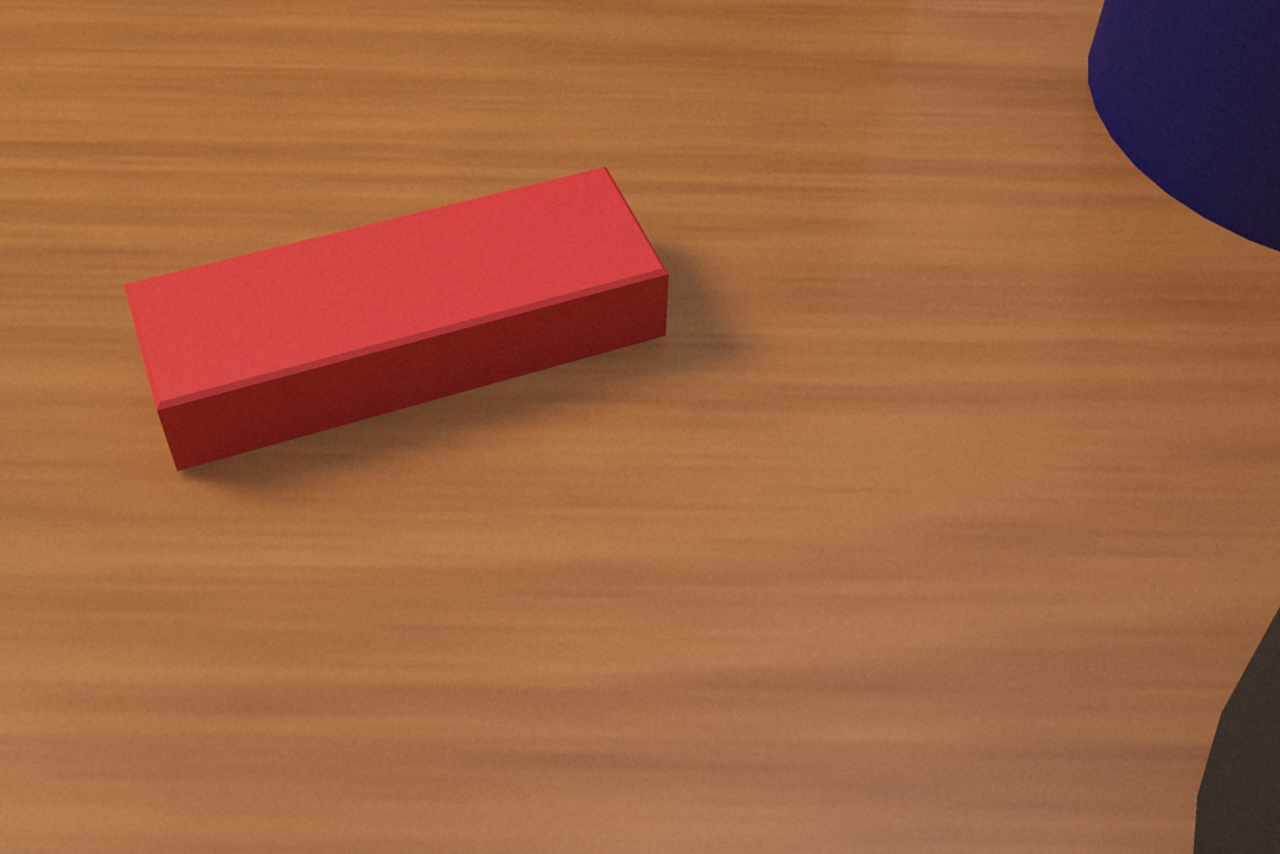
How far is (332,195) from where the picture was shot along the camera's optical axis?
0.29 metres

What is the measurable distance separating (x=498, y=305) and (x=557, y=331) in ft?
0.04

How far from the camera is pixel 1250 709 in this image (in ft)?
0.63

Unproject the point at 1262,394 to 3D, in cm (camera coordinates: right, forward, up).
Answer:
(10.5, 25.9, 0.5)

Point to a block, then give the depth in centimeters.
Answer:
(394,314), 24.4 centimeters

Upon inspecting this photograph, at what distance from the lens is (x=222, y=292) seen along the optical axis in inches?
9.70

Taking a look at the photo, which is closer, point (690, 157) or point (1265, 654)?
point (1265, 654)

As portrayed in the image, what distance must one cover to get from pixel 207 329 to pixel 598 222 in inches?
2.61

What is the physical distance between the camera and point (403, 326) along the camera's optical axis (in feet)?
0.80

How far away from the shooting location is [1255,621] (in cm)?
22.9

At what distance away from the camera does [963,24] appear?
0.33 meters

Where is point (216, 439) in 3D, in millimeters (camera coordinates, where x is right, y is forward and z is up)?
(-66, 240, -2)

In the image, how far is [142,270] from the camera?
0.27 metres

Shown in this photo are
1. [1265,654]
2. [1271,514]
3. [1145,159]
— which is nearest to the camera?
[1265,654]

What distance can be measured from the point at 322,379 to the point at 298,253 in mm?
26

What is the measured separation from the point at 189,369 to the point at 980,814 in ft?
0.44

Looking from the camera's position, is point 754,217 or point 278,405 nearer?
point 278,405

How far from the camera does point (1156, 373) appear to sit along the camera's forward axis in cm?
26.2
